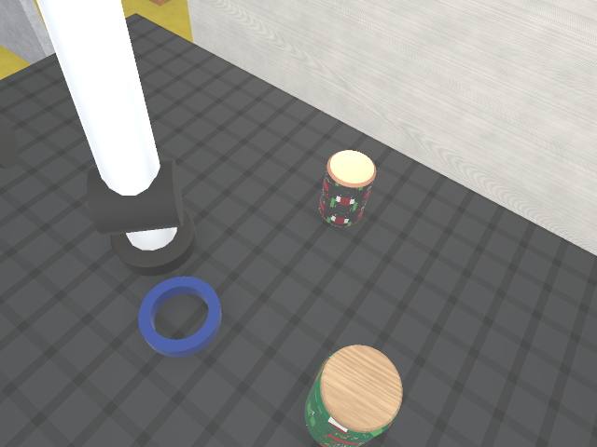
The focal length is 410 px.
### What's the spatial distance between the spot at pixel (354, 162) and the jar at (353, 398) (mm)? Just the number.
344

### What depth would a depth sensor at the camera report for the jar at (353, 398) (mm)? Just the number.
381

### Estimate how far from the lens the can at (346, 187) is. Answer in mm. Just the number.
589

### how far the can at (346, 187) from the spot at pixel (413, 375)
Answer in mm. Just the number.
274

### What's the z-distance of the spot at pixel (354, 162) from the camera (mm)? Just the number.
610

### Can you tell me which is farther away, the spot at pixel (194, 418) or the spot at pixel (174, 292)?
spot at pixel (174, 292)

